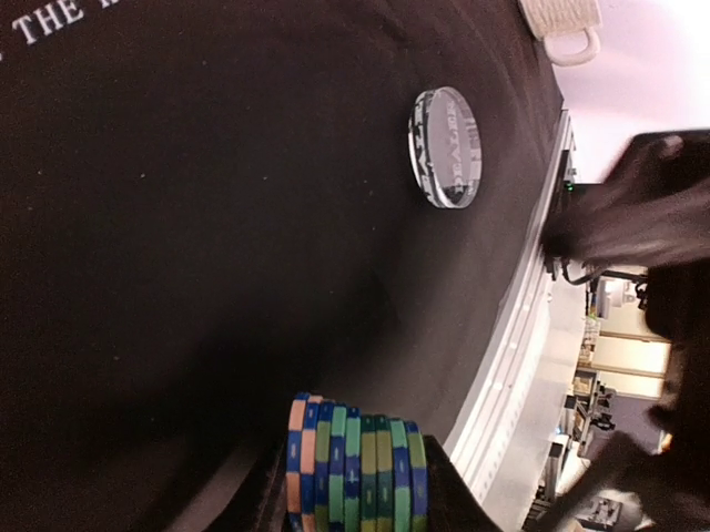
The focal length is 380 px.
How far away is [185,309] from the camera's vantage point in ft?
0.280

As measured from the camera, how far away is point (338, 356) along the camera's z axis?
0.128m

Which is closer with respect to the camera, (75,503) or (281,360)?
(75,503)

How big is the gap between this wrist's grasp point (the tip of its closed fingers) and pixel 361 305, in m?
0.055

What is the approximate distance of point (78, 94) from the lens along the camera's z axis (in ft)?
0.199

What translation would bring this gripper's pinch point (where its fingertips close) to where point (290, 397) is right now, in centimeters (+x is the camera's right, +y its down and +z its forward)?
(-2.0, -0.9, 1.9)

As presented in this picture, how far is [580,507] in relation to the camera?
9.3 centimetres

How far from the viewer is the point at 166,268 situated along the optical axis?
0.081m

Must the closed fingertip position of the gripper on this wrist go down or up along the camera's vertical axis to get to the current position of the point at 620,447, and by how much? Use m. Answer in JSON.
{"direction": "down", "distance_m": 0.022}

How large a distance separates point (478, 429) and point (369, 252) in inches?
7.37

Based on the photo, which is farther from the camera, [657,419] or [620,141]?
[620,141]

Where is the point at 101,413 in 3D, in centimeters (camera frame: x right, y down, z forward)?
(-5.7, 3.5, 6.8)

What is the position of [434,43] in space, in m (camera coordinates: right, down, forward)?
(0.042, -0.111, 0.169)

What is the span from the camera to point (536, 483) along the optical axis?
1.796ft

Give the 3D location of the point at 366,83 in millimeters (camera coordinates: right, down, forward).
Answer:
(5, -66, 131)

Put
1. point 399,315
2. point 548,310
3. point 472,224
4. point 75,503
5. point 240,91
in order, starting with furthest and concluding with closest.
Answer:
point 548,310, point 472,224, point 399,315, point 240,91, point 75,503

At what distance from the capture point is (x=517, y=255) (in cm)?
27.9

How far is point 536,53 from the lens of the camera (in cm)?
34.7

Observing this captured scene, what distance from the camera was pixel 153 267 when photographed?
7.9cm

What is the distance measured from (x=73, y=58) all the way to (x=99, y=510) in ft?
0.347

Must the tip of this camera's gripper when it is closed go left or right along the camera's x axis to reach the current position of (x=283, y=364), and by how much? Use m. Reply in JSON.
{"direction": "left", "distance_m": 0.021}

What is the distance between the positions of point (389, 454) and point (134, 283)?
67 mm

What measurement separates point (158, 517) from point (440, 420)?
0.514 ft

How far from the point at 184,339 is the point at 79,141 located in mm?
53

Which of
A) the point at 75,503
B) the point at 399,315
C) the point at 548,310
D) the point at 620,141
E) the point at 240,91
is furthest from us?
the point at 620,141

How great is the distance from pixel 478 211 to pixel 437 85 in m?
0.078

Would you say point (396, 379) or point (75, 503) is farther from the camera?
point (396, 379)
